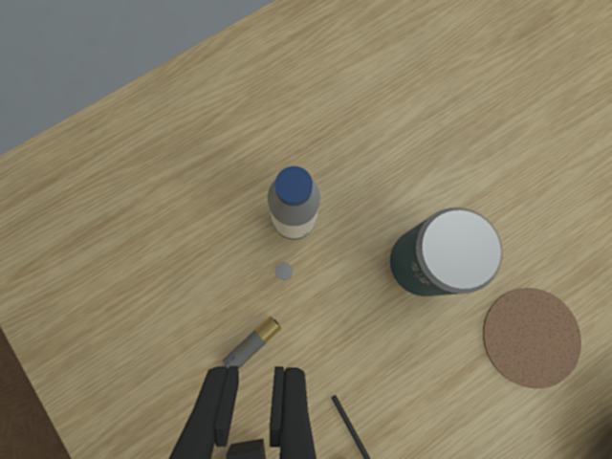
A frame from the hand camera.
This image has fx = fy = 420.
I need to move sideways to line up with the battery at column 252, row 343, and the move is 3.8 centimetres to the left.
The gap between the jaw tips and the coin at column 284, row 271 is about 34.7 centimetres.
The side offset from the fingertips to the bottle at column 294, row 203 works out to 0.6 centimetres to the right.
